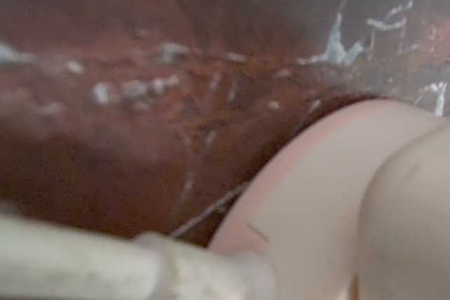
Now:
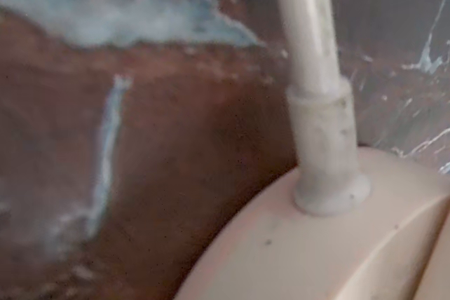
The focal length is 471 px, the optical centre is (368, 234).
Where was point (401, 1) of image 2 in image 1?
out of view
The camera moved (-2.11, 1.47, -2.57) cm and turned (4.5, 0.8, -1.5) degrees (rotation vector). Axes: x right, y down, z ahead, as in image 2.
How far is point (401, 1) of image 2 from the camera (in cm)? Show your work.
In image 1: out of view, so can't triangulate
Estimated depth ~ 10.4 cm
